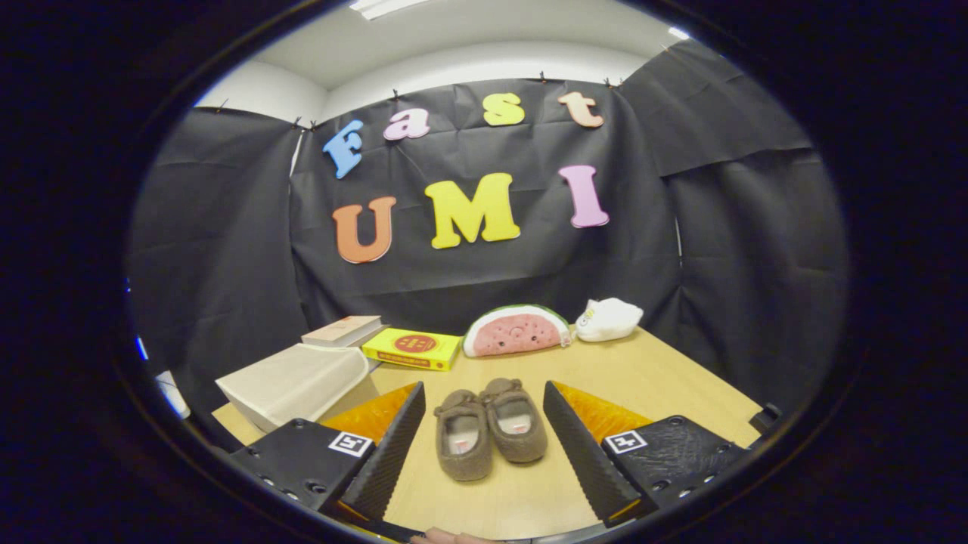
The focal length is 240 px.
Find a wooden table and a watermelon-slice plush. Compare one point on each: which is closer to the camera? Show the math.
Wooden table: pixel (650, 378), depth ≈ 38.3 cm
Watermelon-slice plush: pixel (516, 331), depth ≈ 63.1 cm
Depths: 38.3 < 63.1
Answer: wooden table
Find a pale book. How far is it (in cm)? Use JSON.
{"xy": [344, 330], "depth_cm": 64.8}
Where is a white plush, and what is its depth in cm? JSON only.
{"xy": [607, 319], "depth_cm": 58.7}
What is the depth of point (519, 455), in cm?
22.2
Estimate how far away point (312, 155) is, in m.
0.97
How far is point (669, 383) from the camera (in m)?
0.34
